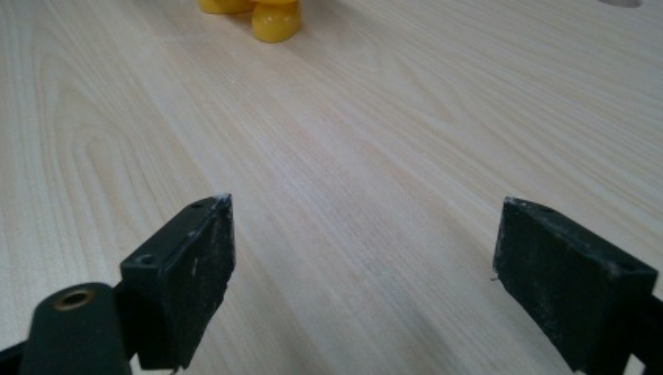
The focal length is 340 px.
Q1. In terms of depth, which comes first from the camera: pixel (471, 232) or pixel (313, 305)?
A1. pixel (313, 305)

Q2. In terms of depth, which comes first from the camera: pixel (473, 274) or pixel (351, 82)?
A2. pixel (473, 274)

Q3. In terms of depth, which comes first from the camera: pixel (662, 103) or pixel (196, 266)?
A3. pixel (196, 266)

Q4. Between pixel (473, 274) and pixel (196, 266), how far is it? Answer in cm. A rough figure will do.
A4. 11

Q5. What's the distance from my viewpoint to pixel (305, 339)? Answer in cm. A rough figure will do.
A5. 12

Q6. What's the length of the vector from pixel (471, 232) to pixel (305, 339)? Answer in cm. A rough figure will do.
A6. 8

